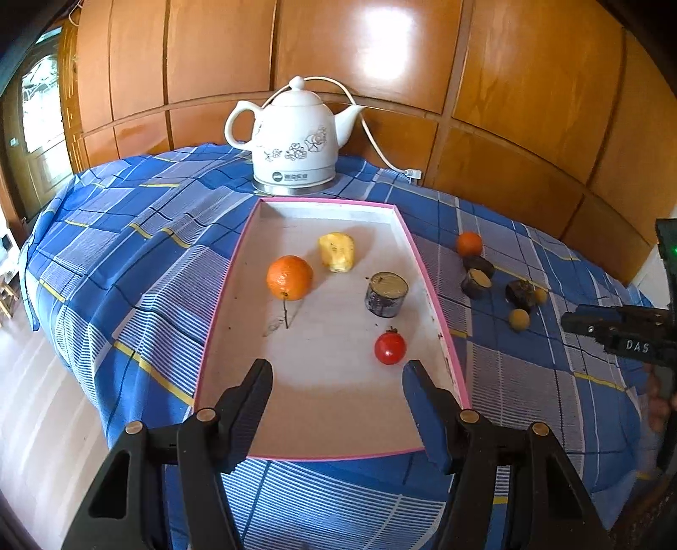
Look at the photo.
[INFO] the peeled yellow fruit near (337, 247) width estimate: 3.5cm.
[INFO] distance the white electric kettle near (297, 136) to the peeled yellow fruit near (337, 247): 20.9cm.
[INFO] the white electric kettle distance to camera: 33.5cm.
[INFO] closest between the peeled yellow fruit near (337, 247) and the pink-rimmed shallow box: The pink-rimmed shallow box.
